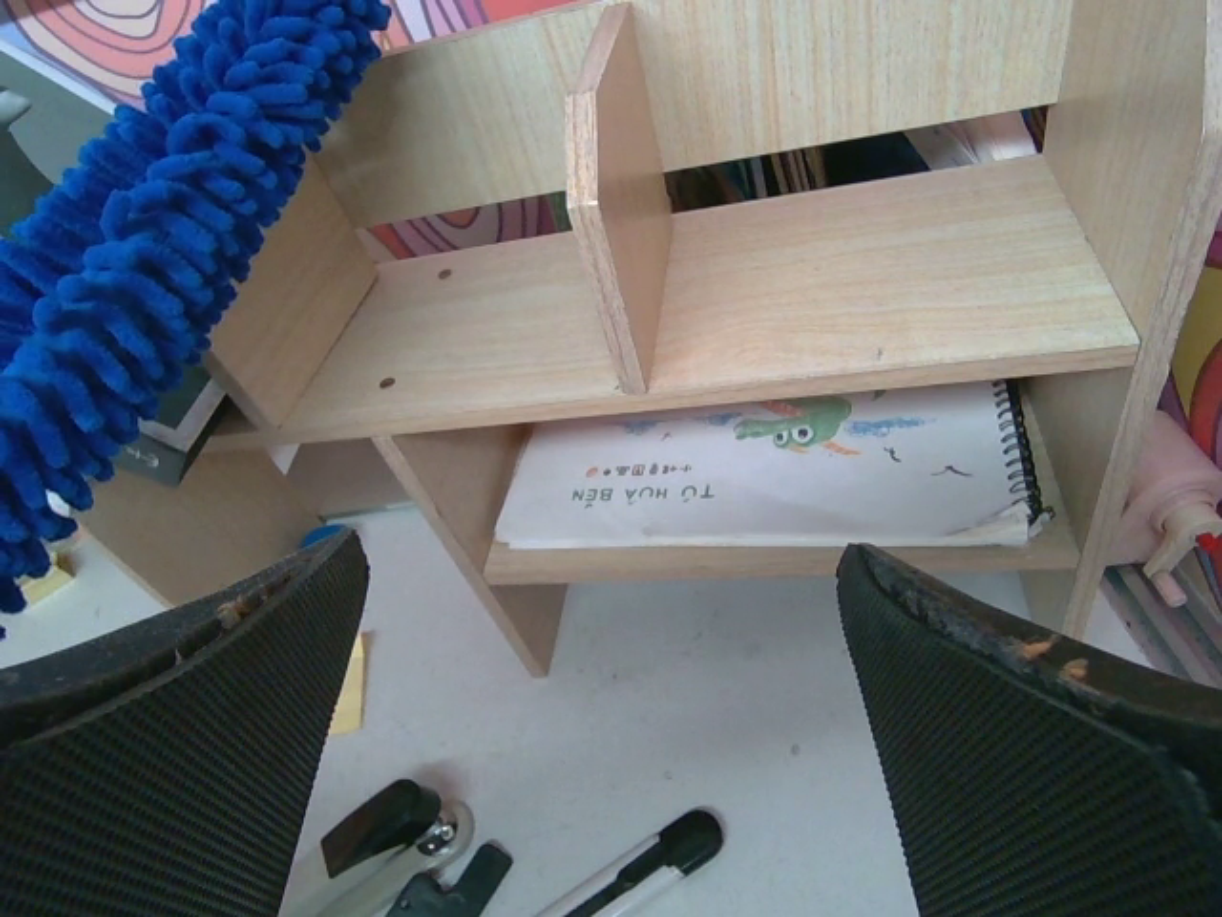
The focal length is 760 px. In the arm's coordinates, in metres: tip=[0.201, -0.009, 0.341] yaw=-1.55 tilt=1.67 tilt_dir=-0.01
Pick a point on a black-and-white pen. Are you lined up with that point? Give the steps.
Black-and-white pen: at (684, 845)
Going straight down, the gripper lands at: (684, 751)
Gap right in the picture ≈ -0.040 m
Gap up in the picture ≈ 0.057 m, ignoring height (the point only appears below the landing spot because of the viewpoint)
Picture right, in the arm's axes = (cos(yaw), sin(yaw)) = (cos(-1.55), sin(-1.55)) = (0.021, -1.000)
Picture up, in the arm's axes = (-sin(yaw), cos(yaw)) = (1.000, 0.021)
Move = gap right × picture right + gap up × picture up = -0.040 × (0.021, -1.000) + 0.057 × (1.000, 0.021) = (0.056, 0.041) m
Goal = tip + move = (0.201, -0.009) + (0.056, 0.041) = (0.257, 0.032) m
Distance to move = √(0.056² + 0.041²) = 0.069 m
Lined up (within 0.02 m)? 0.069 ≥ 0.02, so no
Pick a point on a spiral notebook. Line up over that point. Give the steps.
Spiral notebook: at (909, 467)
Going straight down, the gripper lands at: (684, 751)
Gap right in the picture ≈ 0.112 m
Gap up in the picture ≈ 0.184 m
Picture right, in the arm's axes = (cos(yaw), sin(yaw)) = (cos(-1.55), sin(-1.55)) = (0.021, -1.000)
Picture up, in the arm's axes = (-sin(yaw), cos(yaw)) = (1.000, 0.021)
Move = gap right × picture right + gap up × picture up = 0.112 × (0.021, -1.000) + 0.184 × (1.000, 0.021) = (0.186, -0.108) m
Goal = tip + move = (0.201, -0.009) + (0.186, -0.108) = (0.387, -0.117) m
Distance to move = √(0.186² + (-0.108)²) = 0.215 m
Lined up before moving (within 0.02 m)? 0.215 ≥ 0.02, so no
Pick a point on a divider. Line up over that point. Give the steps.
Divider: at (617, 182)
Going straight down, the gripper lands at: (684, 751)
Gap right in the picture ≈ 0.003 m
Gap up in the picture ≈ 0.186 m
Picture right, in the arm's axes = (cos(yaw), sin(yaw)) = (cos(-1.55), sin(-1.55)) = (0.021, -1.000)
Picture up, in the arm's axes = (-sin(yaw), cos(yaw)) = (1.000, 0.021)
Move = gap right × picture right + gap up × picture up = 0.003 × (0.021, -1.000) + 0.186 × (1.000, 0.021) = (0.186, 0.001) m
Goal = tip + move = (0.201, -0.009) + (0.186, 0.001) = (0.387, -0.008) m
Distance to move = √(0.186² + 0.001²) = 0.186 m
Lined up before moving (within 0.02 m)? 0.186 ≥ 0.02, so no
